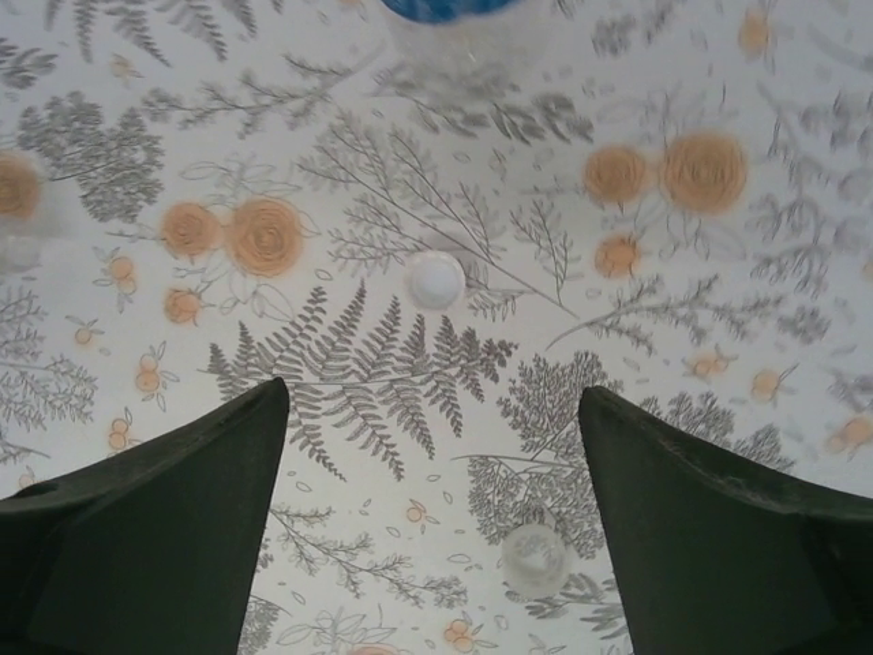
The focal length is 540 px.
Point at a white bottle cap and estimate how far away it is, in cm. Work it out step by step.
Location: (535, 553)
Opposite edges: (536, 524), (536, 598)
Span in pixels = 598 - 524 = 74 px
Real span: about 3.8 cm
Distance from the camera = focal length * real span / span in pixels = 540 * 3.8 / 74 = 27.7 cm
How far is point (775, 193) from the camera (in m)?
0.250
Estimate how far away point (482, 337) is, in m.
0.265
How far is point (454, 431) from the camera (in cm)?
26.8
